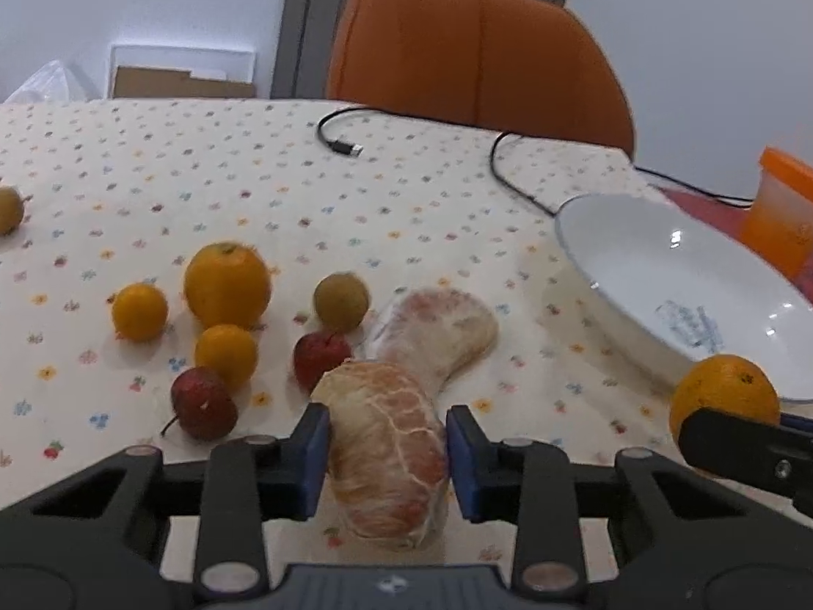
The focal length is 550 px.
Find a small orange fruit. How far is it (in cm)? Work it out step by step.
Location: (227, 349)
Edge pixels: (202, 333), (253, 372)
Size in the image = sqrt((253 - 202)^2 + (372 - 333)^2) = 64 px
Physical size: about 2.4 cm
Depth = focal length * physical size / size in the image = 550 * 2.4 / 64 = 20.6 cm
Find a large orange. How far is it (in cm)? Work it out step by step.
Location: (227, 280)
Edge pixels: (183, 283), (270, 286)
Size in the image = sqrt((270 - 183)^2 + (286 - 283)^2) = 87 px
Physical size: about 3.7 cm
Depth = focal length * physical size / size in the image = 550 * 3.7 / 87 = 23.4 cm
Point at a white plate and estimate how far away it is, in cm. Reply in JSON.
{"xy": [680, 293], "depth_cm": 33.6}
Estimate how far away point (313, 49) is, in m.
1.55
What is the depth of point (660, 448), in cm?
21.9
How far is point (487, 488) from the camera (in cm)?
9.8
